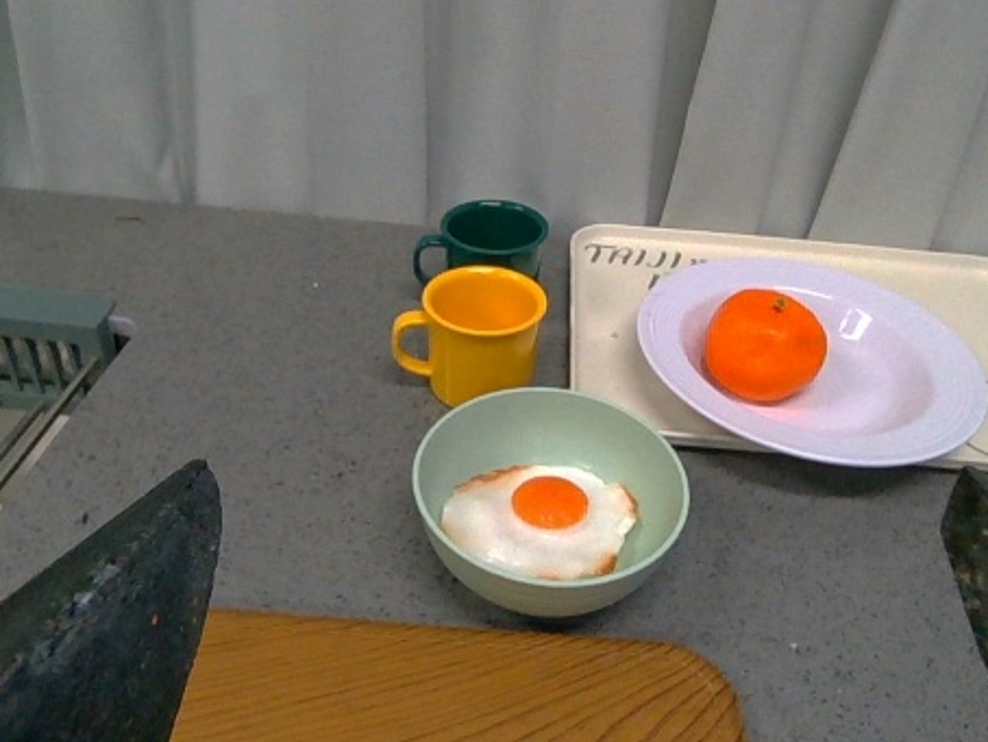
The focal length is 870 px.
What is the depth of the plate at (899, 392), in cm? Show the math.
Real span ≈ 22.8 cm
Opposite edges: (637, 315), (986, 408)
Span in the image = √((986 − 637)² + (408 − 315)²) = 361 px
Distance = focal length × real span / span in the image = 870 × 22.8 / 361 = 54.9 cm
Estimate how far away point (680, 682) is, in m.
0.382
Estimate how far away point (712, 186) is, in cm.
71.8
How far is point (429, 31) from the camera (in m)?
0.678
